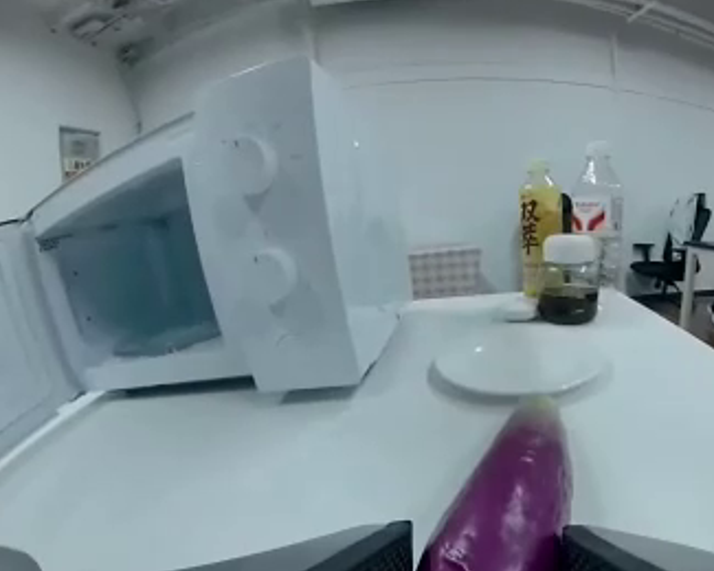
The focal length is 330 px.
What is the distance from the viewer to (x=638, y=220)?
2348mm

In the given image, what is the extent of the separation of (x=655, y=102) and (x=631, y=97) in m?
0.28

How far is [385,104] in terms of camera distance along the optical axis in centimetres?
264.9

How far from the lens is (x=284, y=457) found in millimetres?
206

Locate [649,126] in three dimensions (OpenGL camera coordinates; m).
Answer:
(2.444, 1.665, -2.218)

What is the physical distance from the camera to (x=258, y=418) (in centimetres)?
26.8

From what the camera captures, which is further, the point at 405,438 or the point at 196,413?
the point at 196,413

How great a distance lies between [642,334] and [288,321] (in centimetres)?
34.6

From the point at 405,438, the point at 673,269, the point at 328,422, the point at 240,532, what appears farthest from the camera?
the point at 673,269

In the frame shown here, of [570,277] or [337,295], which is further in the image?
[570,277]

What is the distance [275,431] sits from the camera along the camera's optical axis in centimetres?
24.3

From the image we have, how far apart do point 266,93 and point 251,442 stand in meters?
0.23

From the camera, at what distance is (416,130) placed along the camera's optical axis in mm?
2641

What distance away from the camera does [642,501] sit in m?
0.09

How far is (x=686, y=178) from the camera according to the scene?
2174mm

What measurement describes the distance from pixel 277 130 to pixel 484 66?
2.99m

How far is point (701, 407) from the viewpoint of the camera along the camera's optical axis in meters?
0.13

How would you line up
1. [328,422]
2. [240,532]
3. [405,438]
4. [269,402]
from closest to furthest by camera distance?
[240,532] → [405,438] → [328,422] → [269,402]

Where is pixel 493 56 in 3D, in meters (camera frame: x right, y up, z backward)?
(0.939, 1.954, -2.442)

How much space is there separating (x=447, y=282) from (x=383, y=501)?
1794 millimetres

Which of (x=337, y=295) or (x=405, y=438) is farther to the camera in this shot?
(x=337, y=295)

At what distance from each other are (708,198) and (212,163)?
4.02 m

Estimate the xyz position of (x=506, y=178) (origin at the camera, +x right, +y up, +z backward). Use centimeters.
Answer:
(115.6, 93.0, -256.7)
